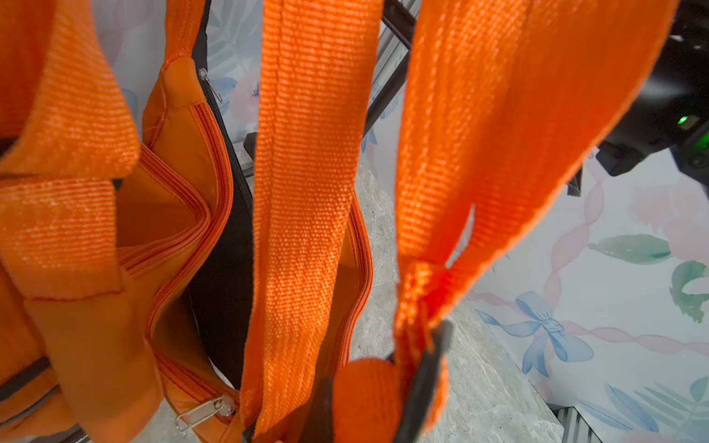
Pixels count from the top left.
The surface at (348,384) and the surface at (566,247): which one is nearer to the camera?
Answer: the surface at (348,384)
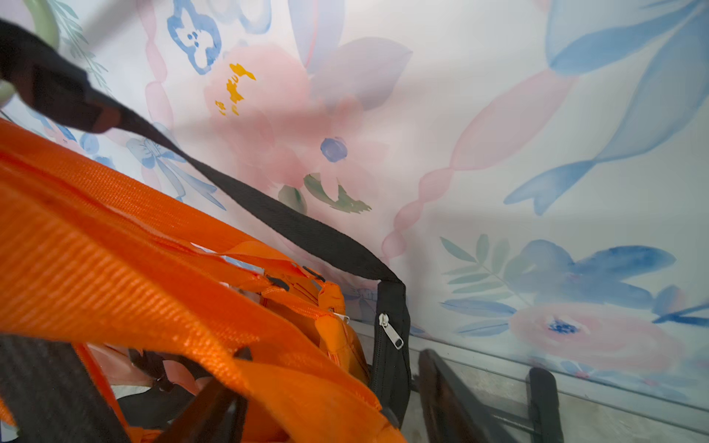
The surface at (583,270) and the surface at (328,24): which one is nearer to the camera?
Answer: the surface at (328,24)
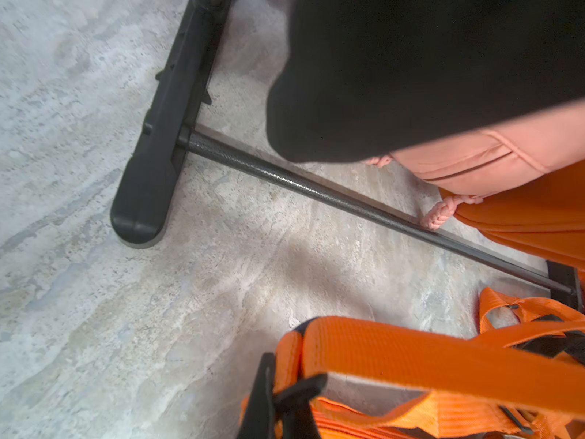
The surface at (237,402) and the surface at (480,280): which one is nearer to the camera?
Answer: the surface at (237,402)
